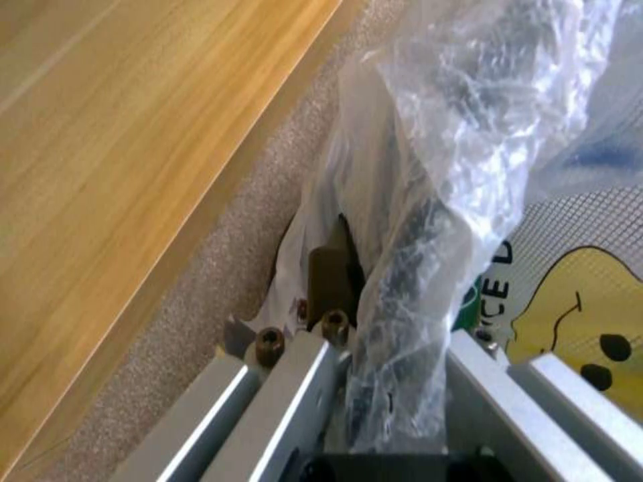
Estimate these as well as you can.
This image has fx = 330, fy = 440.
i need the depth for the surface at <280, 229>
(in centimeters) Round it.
That's 35 centimeters.
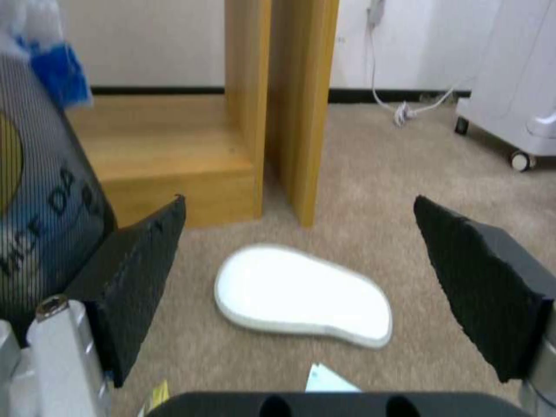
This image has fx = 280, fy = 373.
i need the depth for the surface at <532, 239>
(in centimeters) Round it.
That's 65 centimeters.
